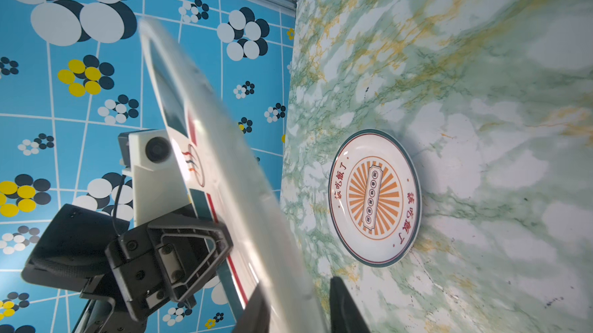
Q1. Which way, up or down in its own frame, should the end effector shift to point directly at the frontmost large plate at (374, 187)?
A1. down

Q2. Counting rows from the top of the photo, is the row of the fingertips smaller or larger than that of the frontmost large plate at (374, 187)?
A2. larger

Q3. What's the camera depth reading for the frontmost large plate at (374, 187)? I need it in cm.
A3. 31.4

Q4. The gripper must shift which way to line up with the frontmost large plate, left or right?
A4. right

